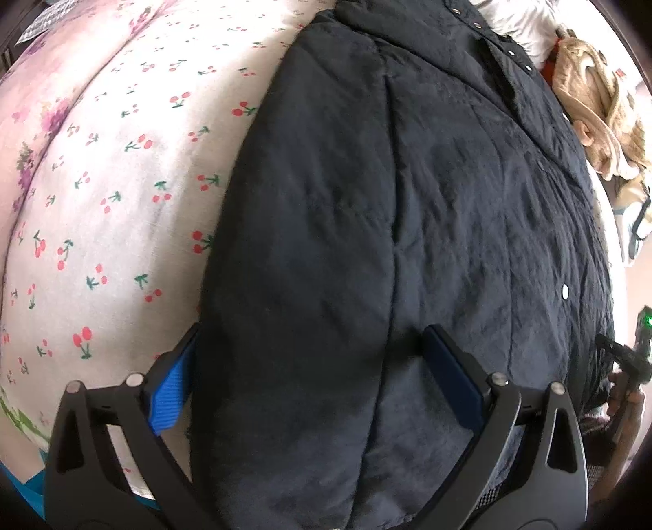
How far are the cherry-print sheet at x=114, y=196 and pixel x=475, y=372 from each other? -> Roughly 17.1 centimetres
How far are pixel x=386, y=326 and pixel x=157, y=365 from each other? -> Roughly 9.0 centimetres
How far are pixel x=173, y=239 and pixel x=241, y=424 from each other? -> Roughly 7.9 centimetres
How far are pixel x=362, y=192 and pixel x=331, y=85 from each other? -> Roughly 7.7 centimetres
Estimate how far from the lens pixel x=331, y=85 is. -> Roughly 12.3 centimetres
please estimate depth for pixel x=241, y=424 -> Roughly 7.1 centimetres
